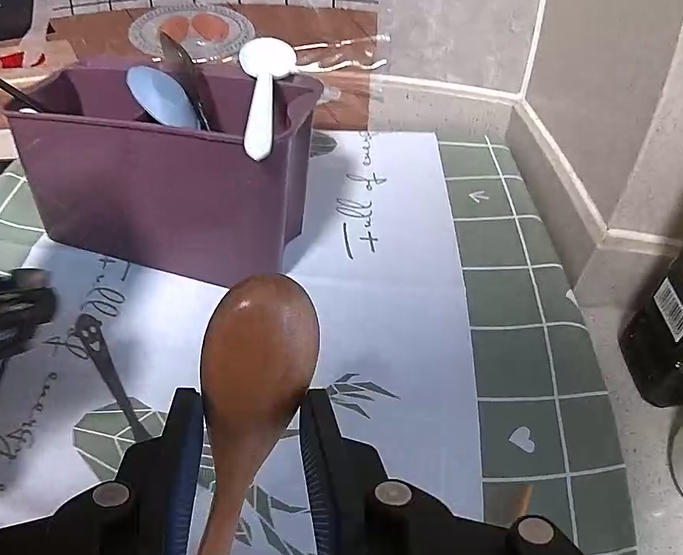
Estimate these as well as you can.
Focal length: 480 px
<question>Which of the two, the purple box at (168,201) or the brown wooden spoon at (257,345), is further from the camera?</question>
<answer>purple box</answer>
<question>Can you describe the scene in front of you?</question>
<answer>My gripper's two dark jaws are around a wooden spoon above a white and green mat printed with handwriting and leaf designs. Behind it is a plastic container with several utensils in it, set near a tiled wall. A dark object with a barcode label is at the right edge.</answer>
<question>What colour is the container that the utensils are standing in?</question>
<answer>Dark purple</answer>
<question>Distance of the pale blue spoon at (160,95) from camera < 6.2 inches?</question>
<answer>no</answer>
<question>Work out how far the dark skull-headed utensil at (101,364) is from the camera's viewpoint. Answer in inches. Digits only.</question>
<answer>9.4</answer>
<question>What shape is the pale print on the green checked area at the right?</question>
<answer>A heart</answer>
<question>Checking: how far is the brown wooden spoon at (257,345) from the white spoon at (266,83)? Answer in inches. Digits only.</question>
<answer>6.6</answer>
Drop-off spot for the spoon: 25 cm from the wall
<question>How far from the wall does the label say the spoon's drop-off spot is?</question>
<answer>The label says the drop-off spot is 25 cm from the wall.</answer>
